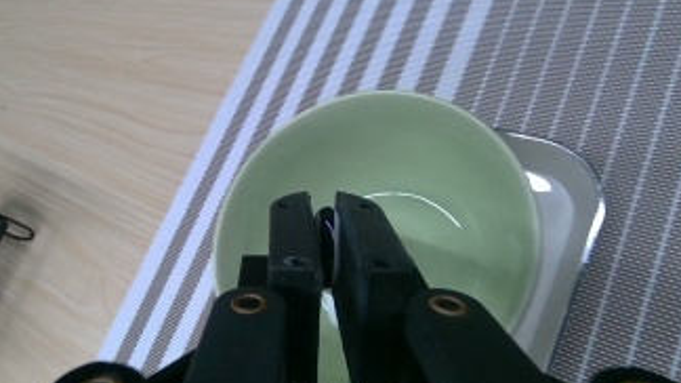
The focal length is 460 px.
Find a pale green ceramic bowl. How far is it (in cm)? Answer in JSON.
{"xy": [391, 148], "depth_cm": 20.2}
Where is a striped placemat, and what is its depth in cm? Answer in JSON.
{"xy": [558, 36], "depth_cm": 23.4}
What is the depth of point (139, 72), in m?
0.38
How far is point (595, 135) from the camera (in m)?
0.21
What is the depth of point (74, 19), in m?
0.46
